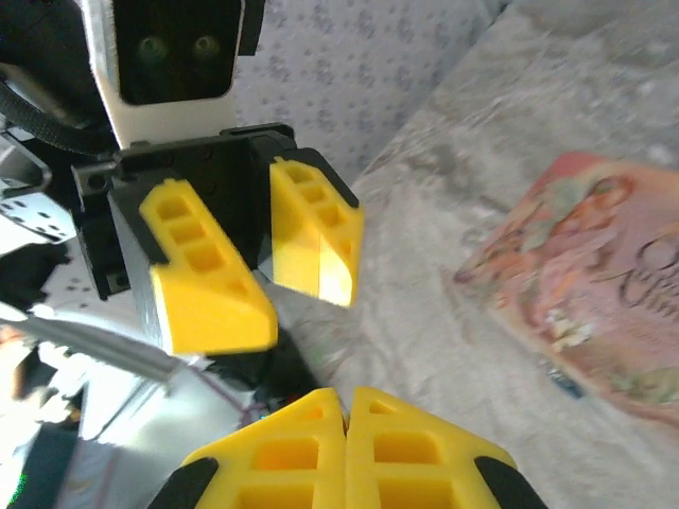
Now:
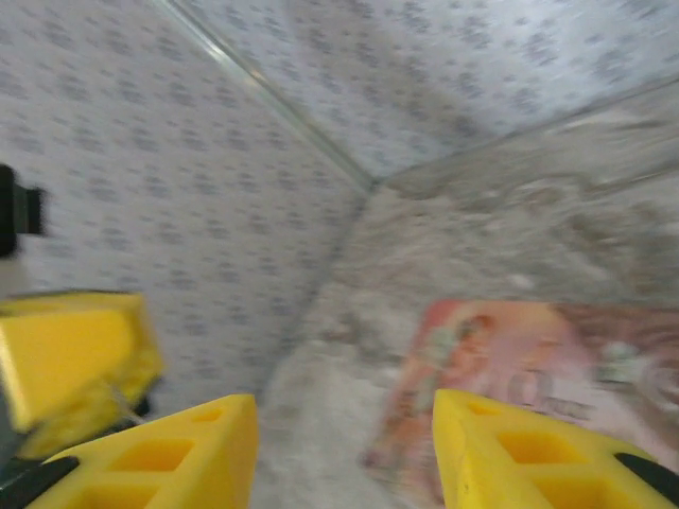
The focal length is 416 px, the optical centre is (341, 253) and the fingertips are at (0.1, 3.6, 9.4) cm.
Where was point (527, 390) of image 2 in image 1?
[661, 259]
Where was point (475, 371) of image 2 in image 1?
[599, 229]
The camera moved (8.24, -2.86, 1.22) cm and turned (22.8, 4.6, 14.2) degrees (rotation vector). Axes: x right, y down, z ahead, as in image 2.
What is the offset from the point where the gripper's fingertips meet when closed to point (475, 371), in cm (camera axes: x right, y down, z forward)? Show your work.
Same point in image 1: (599, 229)
Lens distortion: small
Corrected for the turn = (599, 229) rotated by (-22.8, -4.6, -14.2) degrees = (568, 336)
Shift in x = 568 - 475 = 93 px
Pixels from centre = 568 - 341 = 227 px
Depth = (focal length * move right - pixels from centre * move ahead) / shift = (416 * 8.24 - 227 * 1.22) / 93 = (3427.84 - 276.94) / 93 = 3150.9 / 93 = 33.9 cm
Right of the camera = (x - centre x) * depth / focal length = (475 - 341) * 33.9 / 416 = 10.9 cm
Down from the camera = (y - centre y) * depth / focal length = (371 - 253) * 33.9 / 416 = 9.6 cm
From the fingertips = (right, down, depth) - fingertips = (10.9, 9.6, 33.9) - (0.1, 3.6, 9.4) = (10.8, 6.0, 24.5) cm
Between the fingers? no
